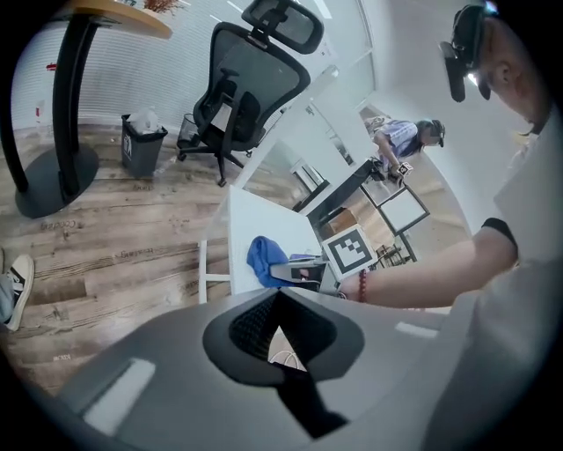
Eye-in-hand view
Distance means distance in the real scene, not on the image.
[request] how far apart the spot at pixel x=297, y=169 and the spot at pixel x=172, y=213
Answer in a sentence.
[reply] Going straight from the spot at pixel x=297, y=169 to the spot at pixel x=172, y=213 covers 255 cm.
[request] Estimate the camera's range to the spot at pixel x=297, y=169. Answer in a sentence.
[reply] Along the camera's viewing axis, the spot at pixel x=297, y=169 is 270 cm out.
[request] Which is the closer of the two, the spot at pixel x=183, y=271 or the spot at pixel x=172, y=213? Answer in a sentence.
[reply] Between the spot at pixel x=183, y=271 and the spot at pixel x=172, y=213, the one more in the foreground is the spot at pixel x=183, y=271.
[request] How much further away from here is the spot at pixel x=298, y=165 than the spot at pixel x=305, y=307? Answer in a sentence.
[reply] In this image, the spot at pixel x=298, y=165 is behind the spot at pixel x=305, y=307 by roughly 252 cm.
